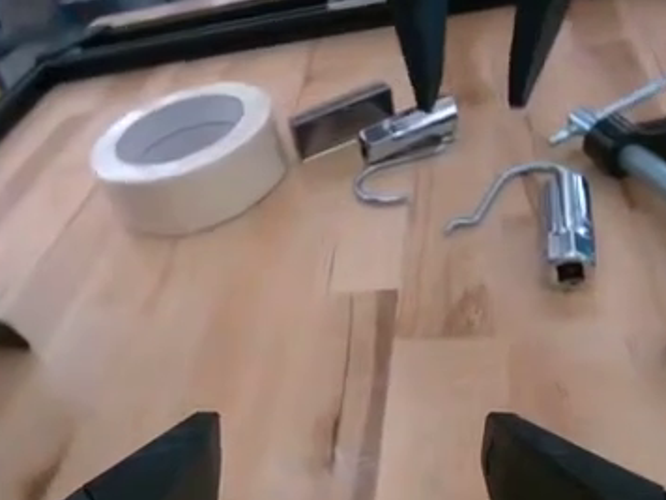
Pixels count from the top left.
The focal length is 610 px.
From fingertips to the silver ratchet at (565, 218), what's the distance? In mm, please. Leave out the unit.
189
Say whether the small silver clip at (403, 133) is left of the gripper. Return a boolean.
false
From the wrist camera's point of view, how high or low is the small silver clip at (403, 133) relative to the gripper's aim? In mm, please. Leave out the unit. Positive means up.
48
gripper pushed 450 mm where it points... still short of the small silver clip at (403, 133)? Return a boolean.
false
